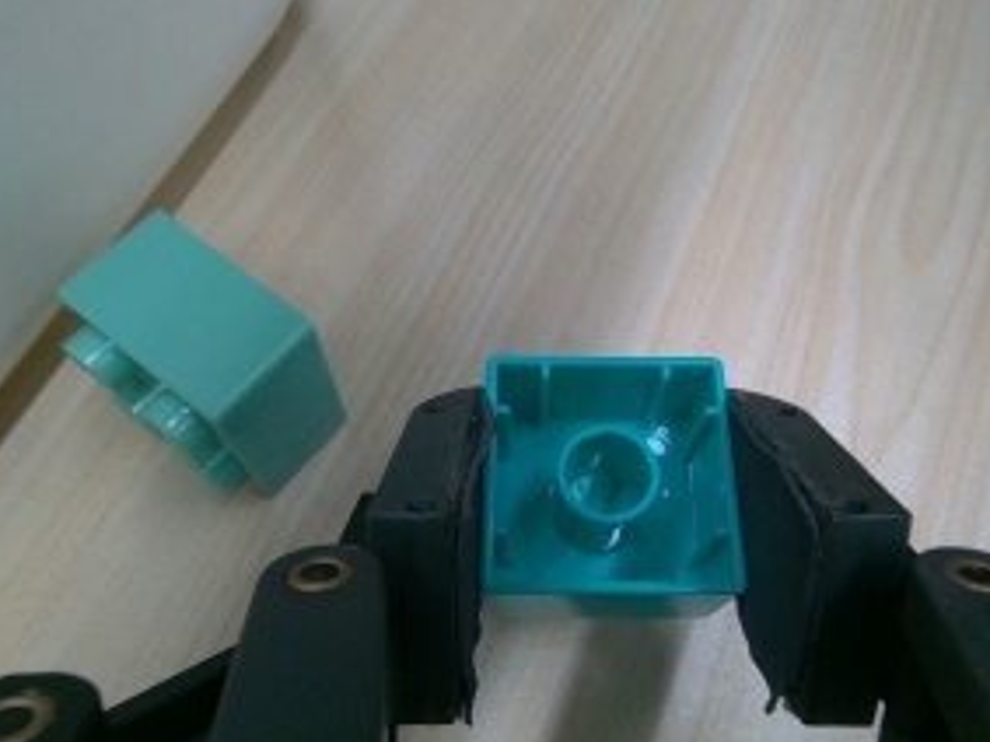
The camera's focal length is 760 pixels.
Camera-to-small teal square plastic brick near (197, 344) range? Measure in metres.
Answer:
Roughly 0.102 m from the viewpoint.
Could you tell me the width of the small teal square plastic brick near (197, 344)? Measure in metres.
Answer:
Roughly 0.025 m.
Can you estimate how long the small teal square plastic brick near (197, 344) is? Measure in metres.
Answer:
around 0.041 m
